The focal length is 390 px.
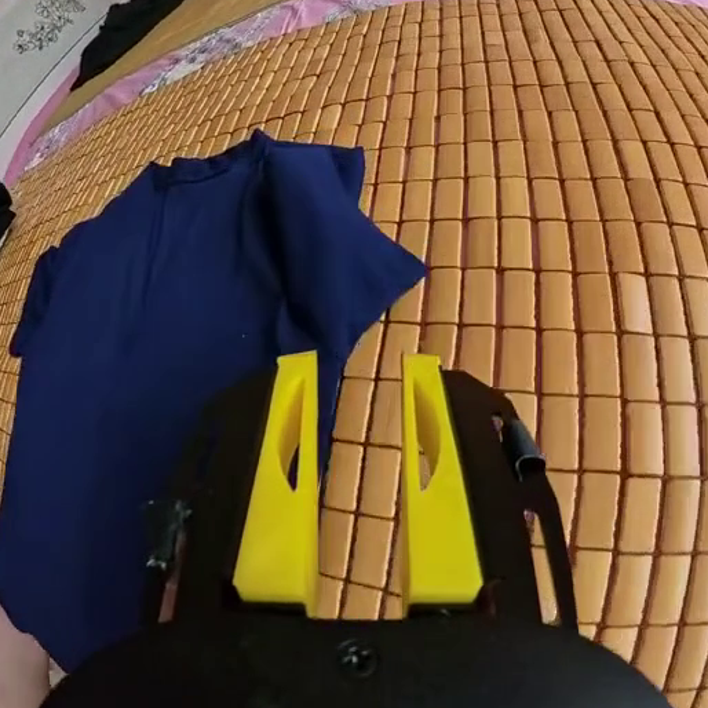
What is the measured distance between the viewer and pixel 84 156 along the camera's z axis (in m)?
0.576

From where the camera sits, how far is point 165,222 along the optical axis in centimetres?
36.2

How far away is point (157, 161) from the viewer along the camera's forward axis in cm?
43.1

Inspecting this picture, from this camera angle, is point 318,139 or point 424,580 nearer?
point 424,580

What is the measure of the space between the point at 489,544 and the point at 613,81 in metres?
0.376

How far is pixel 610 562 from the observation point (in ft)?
0.492

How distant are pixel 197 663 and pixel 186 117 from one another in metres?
0.594

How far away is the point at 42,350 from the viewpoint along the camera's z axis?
379mm

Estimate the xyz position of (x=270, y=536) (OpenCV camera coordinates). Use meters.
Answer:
(-0.016, 0.034, 0.067)

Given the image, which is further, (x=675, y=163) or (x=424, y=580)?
(x=675, y=163)

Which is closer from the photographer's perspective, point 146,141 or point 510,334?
point 510,334

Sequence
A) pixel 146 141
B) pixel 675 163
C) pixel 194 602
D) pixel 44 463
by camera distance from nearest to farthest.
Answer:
1. pixel 194 602
2. pixel 675 163
3. pixel 44 463
4. pixel 146 141

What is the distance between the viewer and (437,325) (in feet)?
0.743

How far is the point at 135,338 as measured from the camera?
32.4cm

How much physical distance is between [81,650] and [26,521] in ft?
0.514

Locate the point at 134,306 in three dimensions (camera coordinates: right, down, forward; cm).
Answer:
(-21.1, -4.6, 33.8)

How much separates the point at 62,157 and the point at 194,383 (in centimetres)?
77.7

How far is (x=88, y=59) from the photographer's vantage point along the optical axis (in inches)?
34.71

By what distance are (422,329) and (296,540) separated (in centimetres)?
17.8

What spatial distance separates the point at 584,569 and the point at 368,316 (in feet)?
0.615

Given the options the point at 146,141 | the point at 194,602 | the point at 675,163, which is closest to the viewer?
the point at 194,602

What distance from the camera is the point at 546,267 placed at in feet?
0.700

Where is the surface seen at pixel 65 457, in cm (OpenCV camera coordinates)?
(-28.1, 10.0, 31.0)
